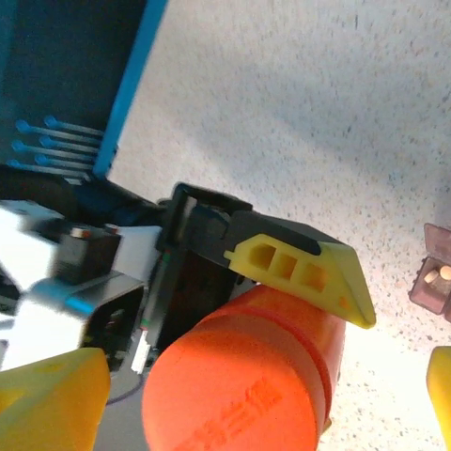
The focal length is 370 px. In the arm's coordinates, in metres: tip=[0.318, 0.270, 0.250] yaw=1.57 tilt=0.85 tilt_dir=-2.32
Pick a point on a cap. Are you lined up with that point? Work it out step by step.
Cap: at (236, 385)
Where the gripper would land if it went straight down: (269, 364)
Offset right in the picture ≈ -0.007 m
Offset up in the picture ≈ -0.005 m
Picture right, in the arm's axes = (cos(yaw), sin(yaw)) = (cos(1.57), sin(1.57)) = (0.001, 1.000)
Picture up, in the arm's axes = (-sin(yaw), cos(yaw)) = (-1.000, 0.001)
Move = offset right × picture right + offset up × picture up = -0.007 × (0.001, 1.000) + (-0.005) × (-1.000, 0.001) = (0.005, -0.007) m
New position = tip + move = (0.318, 0.270) + (0.005, -0.007) = (0.323, 0.263) m
Length of the move = √(0.005² + (-0.007)²) = 0.009 m
Lined up (within 0.02 m)? 0.009 < 0.02, so yes
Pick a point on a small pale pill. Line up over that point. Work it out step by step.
Small pale pill: at (446, 272)
Where the gripper would land if it went straight down: (269, 364)
Offset right in the picture ≈ -0.011 m (measured in the arm's xy plane; from this camera angle, the point appears right of the landing spot)
Offset up in the picture ≈ 0.016 m
Picture right, in the arm's axes = (cos(yaw), sin(yaw)) = (cos(1.57), sin(1.57)) = (0.001, 1.000)
Picture up, in the arm's axes = (-sin(yaw), cos(yaw)) = (-1.000, 0.001)
Move = offset right × picture right + offset up × picture up = -0.011 × (0.001, 1.000) + 0.016 × (-1.000, 0.001) = (-0.016, -0.011) m
New position = tip + move = (0.318, 0.270) + (-0.016, -0.011) = (0.302, 0.259) m
Length of the move = √((-0.016)² + (-0.011)²) = 0.019 m
Lined up before the move (within 0.02 m)? 0.019 < 0.02, so yes
